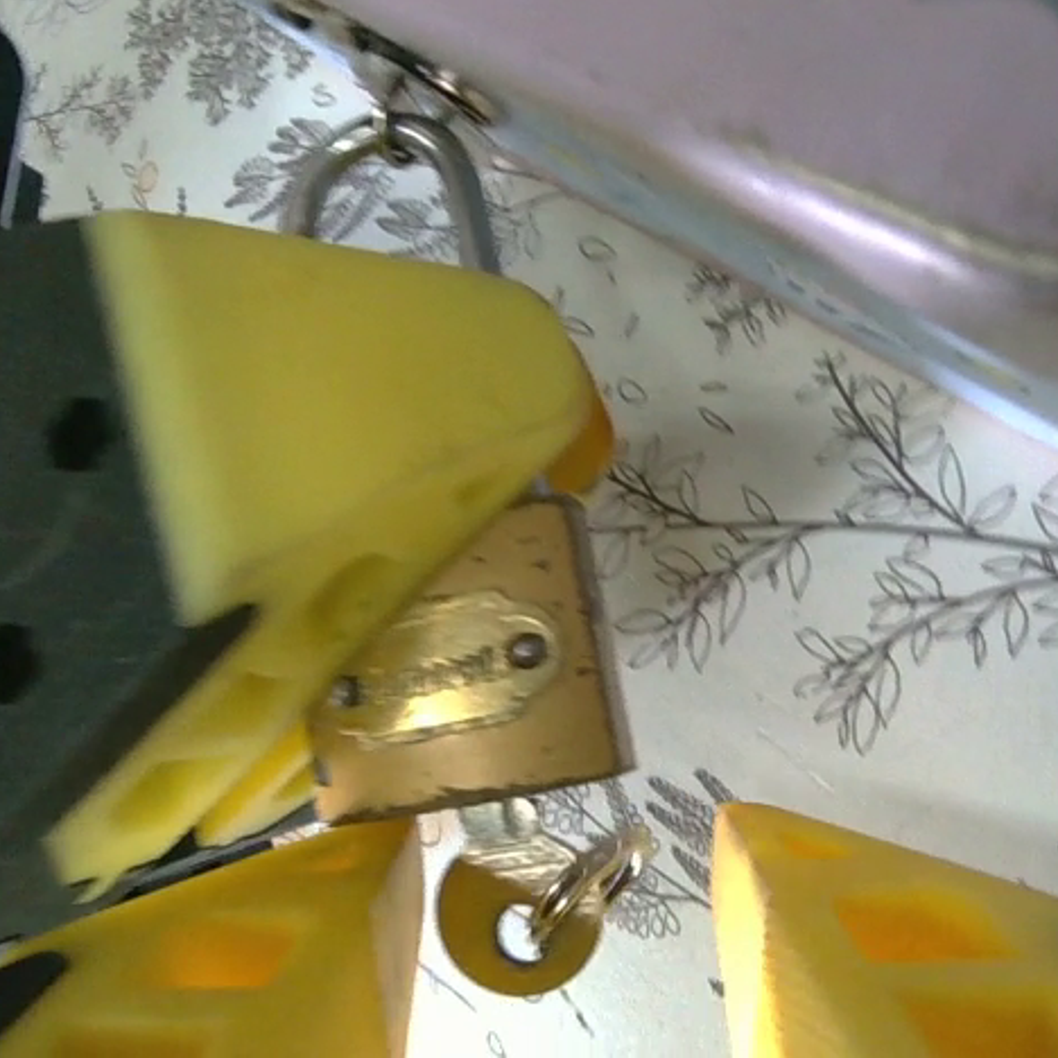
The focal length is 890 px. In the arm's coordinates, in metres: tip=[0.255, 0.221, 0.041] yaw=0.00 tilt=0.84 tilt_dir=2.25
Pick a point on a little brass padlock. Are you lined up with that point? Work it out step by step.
Little brass padlock: pixel (482, 663)
Where the gripper would land if it went straight down: (567, 851)
Offset right in the picture ~ 0.005 m, after correcting for the viewing angle (in raw pixels, the point is left of the landing spot)
Offset up in the picture ~ 0.020 m
Picture right, in the arm's axes = (cos(yaw), sin(yaw)) = (cos(0.00), sin(0.00)) = (1.000, 0.000)
Picture up, in the arm's axes = (-sin(yaw), cos(yaw)) = (0.000, 1.000)
Move = offset right * picture right + offset up * picture up = 0.005 * (1.000, 0.000) + 0.020 * (0.000, 1.000) = (0.005, 0.020) m
Target = tip + move = (0.255, 0.221) + (0.005, 0.020) = (0.260, 0.241) m
Length of the move = sqrt(0.005**2 + 0.020**2) = 0.021 m
Lined up (within 0.02 m)? 0.021 >= 0.02, so no
